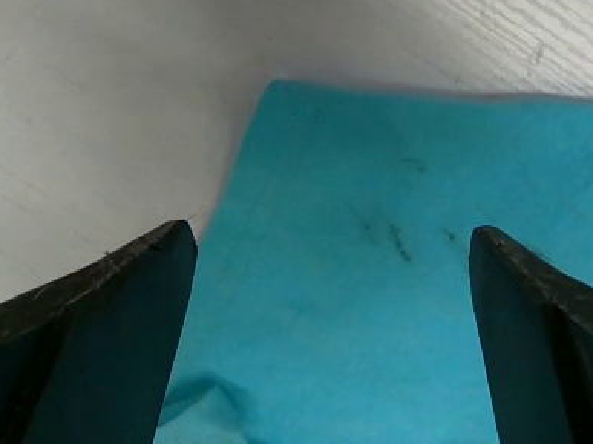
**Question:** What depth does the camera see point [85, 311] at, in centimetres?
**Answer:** about 9.7 cm

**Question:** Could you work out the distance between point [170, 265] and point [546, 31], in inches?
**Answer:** about 5.1 in

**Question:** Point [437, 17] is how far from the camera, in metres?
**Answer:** about 0.179 m

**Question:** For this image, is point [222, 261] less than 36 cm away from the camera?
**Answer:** yep

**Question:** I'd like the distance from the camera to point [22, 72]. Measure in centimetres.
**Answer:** about 20.8 cm

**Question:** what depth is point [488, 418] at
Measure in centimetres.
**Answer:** about 23.2 cm

